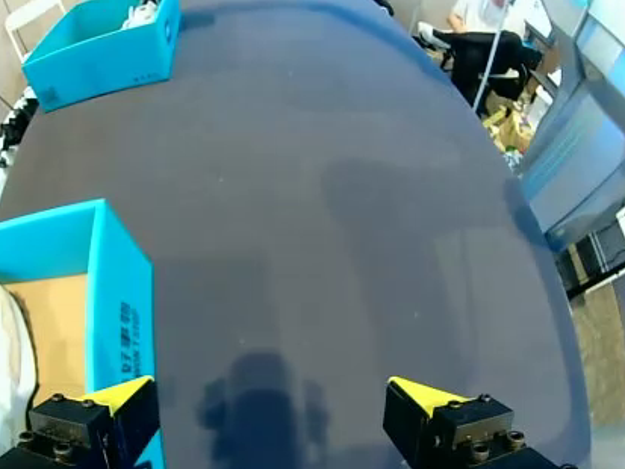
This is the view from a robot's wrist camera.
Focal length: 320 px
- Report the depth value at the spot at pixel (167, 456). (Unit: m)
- about 0.255m
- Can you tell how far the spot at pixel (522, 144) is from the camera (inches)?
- about 63.2in
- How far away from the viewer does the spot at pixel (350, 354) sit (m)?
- about 0.343m
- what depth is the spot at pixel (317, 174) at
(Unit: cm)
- about 46.1cm
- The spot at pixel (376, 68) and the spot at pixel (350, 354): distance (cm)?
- about 59.9cm
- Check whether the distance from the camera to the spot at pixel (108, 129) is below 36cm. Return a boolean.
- false
